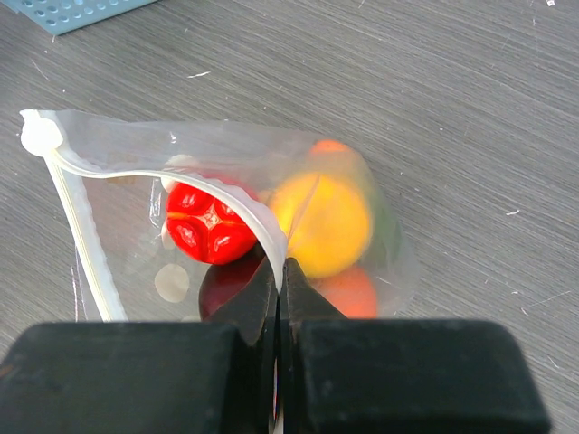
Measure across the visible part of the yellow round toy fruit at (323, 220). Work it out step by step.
Actual size ≈ 6.9 cm
Opposite edges: (306, 172), (342, 269)
Size in pixels = √((342 - 306)² + (269 - 172)²) = 103 px
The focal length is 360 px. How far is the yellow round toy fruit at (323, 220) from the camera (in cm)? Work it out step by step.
Depth = focal length × actual size / size in pixels = 360 × 6.9 / 103 = 24.1 cm
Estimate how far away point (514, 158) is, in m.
0.329
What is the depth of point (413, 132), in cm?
34.4
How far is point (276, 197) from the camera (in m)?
0.233
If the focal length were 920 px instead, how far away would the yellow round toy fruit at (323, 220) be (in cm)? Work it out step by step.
Depth = focal length × actual size / size in pixels = 920 × 6.9 / 103 = 61.6 cm
